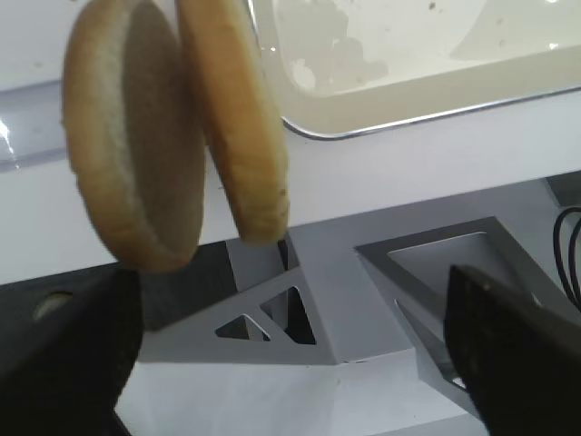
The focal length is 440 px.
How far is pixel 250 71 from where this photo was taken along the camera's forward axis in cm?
10.8

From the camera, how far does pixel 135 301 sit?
0.108 metres

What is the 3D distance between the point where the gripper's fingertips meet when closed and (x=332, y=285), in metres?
0.361

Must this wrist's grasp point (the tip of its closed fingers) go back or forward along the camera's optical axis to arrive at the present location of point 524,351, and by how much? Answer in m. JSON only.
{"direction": "back", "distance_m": 0.041}

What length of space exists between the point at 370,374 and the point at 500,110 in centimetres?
30.1

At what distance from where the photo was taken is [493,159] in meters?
0.230

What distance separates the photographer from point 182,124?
158mm

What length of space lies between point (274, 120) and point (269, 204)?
22 millimetres

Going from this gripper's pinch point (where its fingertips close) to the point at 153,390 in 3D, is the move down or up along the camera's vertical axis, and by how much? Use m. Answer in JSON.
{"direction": "down", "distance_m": 0.084}

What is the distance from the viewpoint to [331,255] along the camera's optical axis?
1.640ft

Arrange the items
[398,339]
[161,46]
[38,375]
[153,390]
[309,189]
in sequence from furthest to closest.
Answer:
[398,339], [153,390], [309,189], [161,46], [38,375]

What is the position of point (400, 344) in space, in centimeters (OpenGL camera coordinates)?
(10.3, -13.9, -42.1)

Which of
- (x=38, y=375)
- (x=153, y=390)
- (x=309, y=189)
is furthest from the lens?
(x=153, y=390)

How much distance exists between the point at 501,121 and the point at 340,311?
0.284 meters

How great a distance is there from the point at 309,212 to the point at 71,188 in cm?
11.7

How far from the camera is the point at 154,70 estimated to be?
0.136m

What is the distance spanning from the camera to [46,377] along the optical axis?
7.2 centimetres

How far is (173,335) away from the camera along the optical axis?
28.1cm

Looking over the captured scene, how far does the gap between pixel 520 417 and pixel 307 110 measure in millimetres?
142

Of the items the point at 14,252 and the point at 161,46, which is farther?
the point at 14,252

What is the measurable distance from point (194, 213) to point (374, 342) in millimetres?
316

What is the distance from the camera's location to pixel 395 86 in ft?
0.656

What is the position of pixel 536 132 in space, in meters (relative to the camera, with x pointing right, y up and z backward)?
(0.122, 0.032, -0.225)

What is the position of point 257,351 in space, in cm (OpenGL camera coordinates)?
(-2.6, -11.6, -33.4)

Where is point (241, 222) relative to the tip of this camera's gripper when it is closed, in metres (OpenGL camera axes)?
(-0.015, 0.021, -0.003)

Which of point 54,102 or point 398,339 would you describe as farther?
point 398,339

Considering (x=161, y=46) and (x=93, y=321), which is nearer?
(x=93, y=321)
